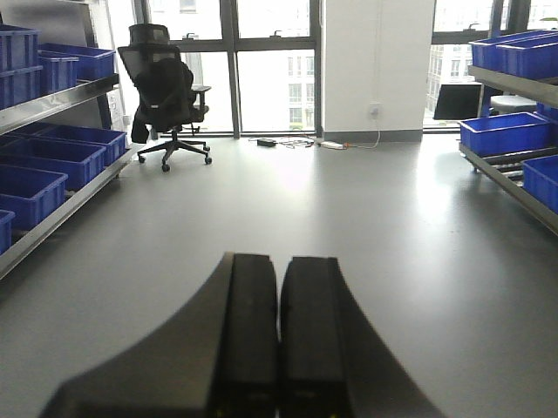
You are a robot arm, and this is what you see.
Quick one: depth of the black office chair seen at (x=166, y=97)? Give it in metres.
Answer: 3.41
How far away does the white wall panel seen at (x=375, y=61) sit from the point where this was shot? Give it in metres.
Answer: 3.73
Which lies at a shorter distance from the camera: the surface at (x=15, y=85) or the surface at (x=472, y=360)?
Answer: surface at (x=472, y=360)
Give the depth of the surface at (x=316, y=70) relative to the camera. Give it in metres.
Answer: 4.06
checking depth order, the surface at (x=91, y=77) or the surface at (x=140, y=170) nearer the camera?
Answer: surface at (x=91, y=77)
Between the surface at (x=386, y=220) and the surface at (x=384, y=104), which is further from where the shot was taken?
Answer: surface at (x=384, y=104)
How much distance lies between the white wall panel seen at (x=375, y=61) and the black office chair seen at (x=166, y=97), point to point? Give it in metres.
Answer: 1.79
